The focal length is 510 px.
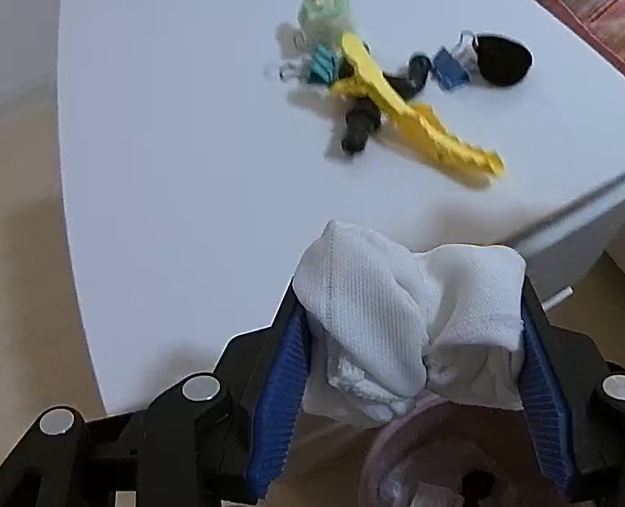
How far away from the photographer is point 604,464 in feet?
0.204

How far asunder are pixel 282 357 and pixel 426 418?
45.2 cm

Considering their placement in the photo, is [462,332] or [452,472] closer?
[462,332]

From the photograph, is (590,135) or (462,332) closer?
(462,332)

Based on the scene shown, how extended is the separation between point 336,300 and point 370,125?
0.164 m

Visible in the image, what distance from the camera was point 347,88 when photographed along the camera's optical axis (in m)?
0.256

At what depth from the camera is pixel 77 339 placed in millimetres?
746

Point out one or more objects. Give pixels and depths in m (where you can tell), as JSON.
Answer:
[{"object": "yellow plastic clothes peg", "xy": [414, 119], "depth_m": 0.238}, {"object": "crumpled white mesh cloth wad", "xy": [406, 319]}, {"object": "teal binder clip", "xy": [324, 65], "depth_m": 0.278}, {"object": "blue binder clip", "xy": [451, 65], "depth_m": 0.270}, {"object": "white rectangular table", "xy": [176, 74], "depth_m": 0.297}]

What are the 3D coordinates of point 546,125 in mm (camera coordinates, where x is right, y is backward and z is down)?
(131, -255, -70)

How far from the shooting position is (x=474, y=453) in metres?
0.568

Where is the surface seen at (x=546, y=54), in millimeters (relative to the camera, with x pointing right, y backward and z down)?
(151, -284, -128)

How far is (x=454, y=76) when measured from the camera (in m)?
0.269

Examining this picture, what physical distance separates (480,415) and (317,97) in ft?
1.309

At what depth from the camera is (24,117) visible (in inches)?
39.73

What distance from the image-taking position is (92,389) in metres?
0.705

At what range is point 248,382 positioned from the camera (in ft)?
0.289

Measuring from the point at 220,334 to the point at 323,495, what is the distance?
1.574 ft
